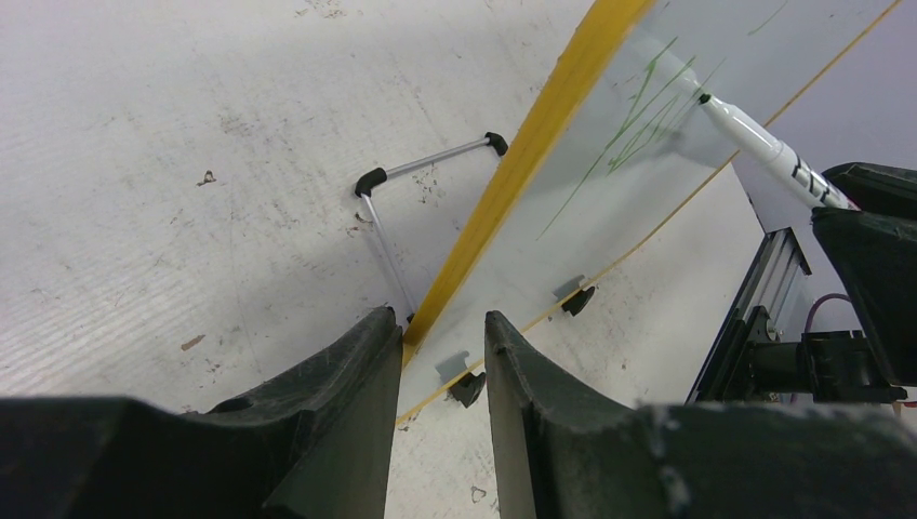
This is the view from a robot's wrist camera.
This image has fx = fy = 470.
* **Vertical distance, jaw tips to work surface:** 16 cm
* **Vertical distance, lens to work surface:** 28 cm
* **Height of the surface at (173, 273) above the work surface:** 0 cm
